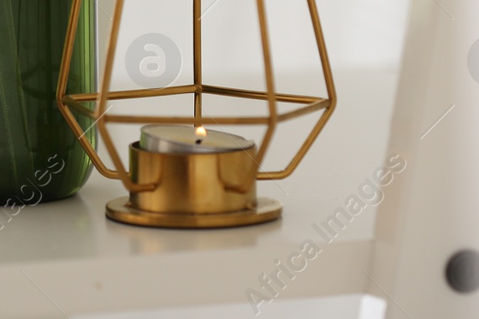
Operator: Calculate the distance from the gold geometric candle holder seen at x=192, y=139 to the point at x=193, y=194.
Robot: 1.9 centimetres.
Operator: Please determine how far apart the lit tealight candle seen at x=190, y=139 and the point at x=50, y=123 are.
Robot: 5.7 centimetres.
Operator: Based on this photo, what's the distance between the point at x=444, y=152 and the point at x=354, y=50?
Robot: 33.1 centimetres.
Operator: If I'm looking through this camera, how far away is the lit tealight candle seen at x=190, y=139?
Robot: 79.0 centimetres.
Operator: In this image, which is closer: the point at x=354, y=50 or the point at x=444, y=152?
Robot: The point at x=444, y=152.
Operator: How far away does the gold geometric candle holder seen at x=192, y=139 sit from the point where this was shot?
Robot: 79.0 centimetres.
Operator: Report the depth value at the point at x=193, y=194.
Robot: 78.5 centimetres.
